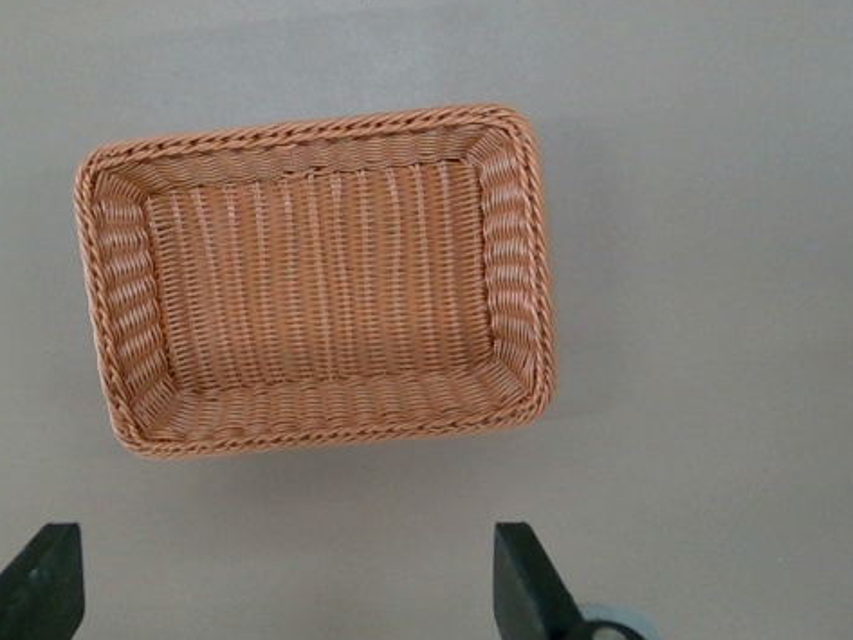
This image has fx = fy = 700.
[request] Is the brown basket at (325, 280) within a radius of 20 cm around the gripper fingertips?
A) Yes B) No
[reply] B
